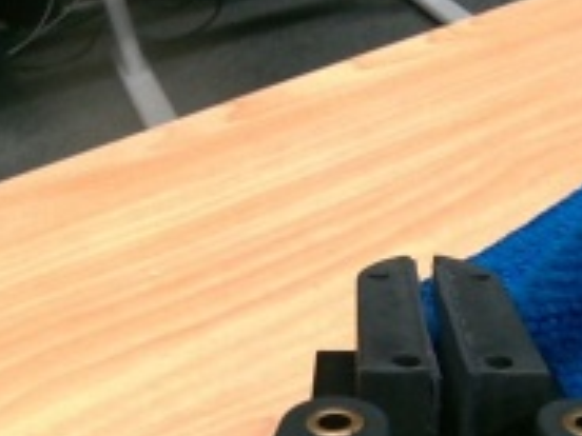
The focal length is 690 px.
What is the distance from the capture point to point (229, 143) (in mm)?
327

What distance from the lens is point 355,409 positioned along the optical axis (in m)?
0.071

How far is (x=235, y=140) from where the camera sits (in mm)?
328

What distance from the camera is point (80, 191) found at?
31.3 cm

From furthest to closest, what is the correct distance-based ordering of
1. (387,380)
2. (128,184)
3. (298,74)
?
(298,74), (128,184), (387,380)

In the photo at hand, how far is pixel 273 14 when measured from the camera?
5.730 ft

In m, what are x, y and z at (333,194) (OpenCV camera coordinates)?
(0.019, -0.010, 0.293)

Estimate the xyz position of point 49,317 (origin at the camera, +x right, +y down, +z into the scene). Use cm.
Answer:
(-8.9, 3.7, 26.0)

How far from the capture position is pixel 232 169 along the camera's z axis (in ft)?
1.025

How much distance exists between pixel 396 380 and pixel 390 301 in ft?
0.064

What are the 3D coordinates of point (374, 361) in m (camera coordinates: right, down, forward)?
(0.010, 0.017, 0.079)

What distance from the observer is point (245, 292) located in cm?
25.8

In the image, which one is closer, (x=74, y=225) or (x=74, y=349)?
(x=74, y=349)

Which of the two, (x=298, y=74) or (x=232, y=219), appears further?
(x=298, y=74)

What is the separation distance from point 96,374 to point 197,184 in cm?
10.0

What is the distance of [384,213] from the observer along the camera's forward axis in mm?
281

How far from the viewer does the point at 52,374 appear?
241 mm

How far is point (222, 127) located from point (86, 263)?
0.096m

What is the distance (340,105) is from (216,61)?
1316 millimetres

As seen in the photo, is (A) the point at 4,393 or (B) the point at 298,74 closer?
(A) the point at 4,393

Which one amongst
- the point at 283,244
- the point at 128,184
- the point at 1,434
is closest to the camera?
the point at 1,434

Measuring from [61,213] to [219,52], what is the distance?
1387mm

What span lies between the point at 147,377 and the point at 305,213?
0.308 ft
